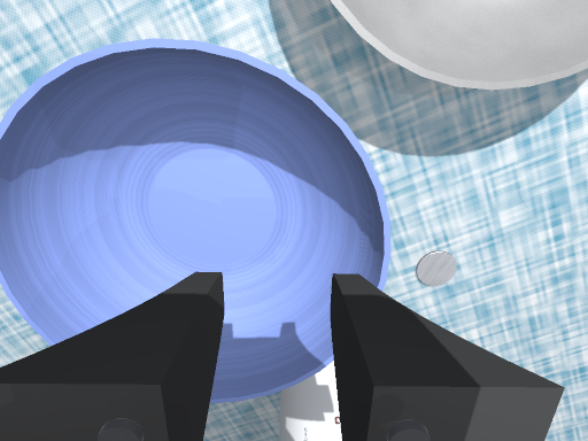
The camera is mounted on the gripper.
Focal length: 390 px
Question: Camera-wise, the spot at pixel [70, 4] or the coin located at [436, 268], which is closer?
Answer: spot at pixel [70, 4]

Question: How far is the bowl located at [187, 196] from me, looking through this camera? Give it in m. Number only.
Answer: 0.226

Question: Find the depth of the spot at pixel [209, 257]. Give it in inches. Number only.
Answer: 9.5

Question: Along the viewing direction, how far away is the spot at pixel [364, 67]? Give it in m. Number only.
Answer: 0.201

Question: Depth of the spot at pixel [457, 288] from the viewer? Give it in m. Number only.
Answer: 0.257

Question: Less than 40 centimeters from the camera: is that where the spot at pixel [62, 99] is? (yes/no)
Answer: Yes

